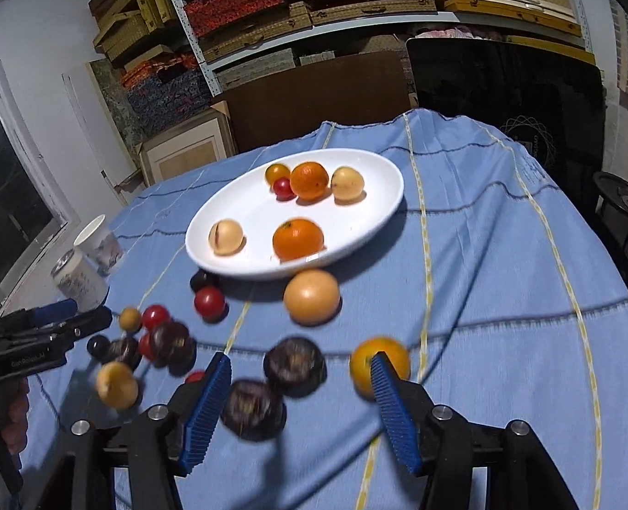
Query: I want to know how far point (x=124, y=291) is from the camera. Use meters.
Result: 0.335 m
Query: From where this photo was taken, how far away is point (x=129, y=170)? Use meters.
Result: 1.392 m
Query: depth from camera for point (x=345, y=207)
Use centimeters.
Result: 31.7 cm
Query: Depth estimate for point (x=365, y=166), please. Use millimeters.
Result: 354 mm
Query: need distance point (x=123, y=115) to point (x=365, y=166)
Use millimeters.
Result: 1707 mm
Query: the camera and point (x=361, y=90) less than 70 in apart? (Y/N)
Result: Y
